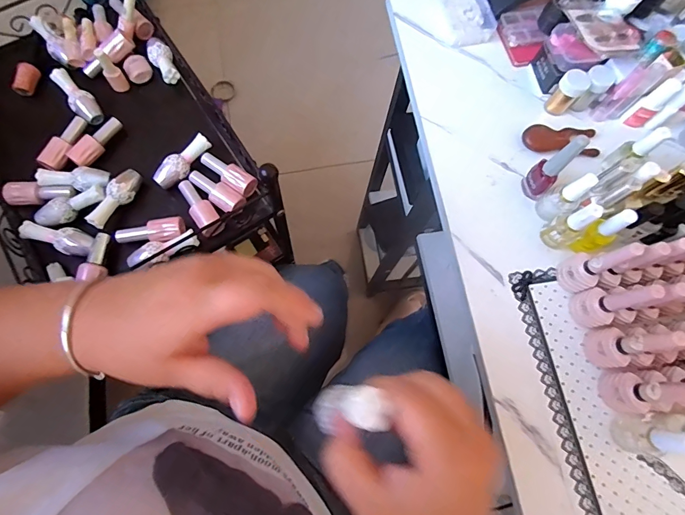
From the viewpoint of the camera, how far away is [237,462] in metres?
0.353

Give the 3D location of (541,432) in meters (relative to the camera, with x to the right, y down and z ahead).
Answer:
(0.193, 0.171, 0.389)

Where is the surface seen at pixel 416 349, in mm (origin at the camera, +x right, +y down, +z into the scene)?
(112, 143, 606)

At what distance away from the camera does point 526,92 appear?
52.1 centimetres

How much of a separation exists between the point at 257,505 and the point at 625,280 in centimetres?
40.5

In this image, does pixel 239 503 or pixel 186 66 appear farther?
pixel 186 66

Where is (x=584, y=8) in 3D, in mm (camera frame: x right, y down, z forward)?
(279, -287, 465)

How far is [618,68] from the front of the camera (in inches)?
18.64

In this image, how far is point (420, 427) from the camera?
22.0 centimetres

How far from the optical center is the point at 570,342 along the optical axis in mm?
417

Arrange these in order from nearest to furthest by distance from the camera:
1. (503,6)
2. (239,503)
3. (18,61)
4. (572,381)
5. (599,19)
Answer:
(239,503), (572,381), (599,19), (503,6), (18,61)

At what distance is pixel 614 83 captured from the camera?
467 mm

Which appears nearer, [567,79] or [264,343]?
[567,79]

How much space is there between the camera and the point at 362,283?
3.820 ft

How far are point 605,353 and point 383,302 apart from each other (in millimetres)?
781

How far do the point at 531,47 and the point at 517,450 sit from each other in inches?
19.10

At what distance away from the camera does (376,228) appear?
95.2cm

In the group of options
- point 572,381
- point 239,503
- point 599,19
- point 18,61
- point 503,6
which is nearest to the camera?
point 239,503

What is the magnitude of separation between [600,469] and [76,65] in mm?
841

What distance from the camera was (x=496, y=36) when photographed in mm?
529

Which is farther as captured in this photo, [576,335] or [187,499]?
[576,335]

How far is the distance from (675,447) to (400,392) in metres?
0.274

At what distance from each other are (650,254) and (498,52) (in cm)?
32.7
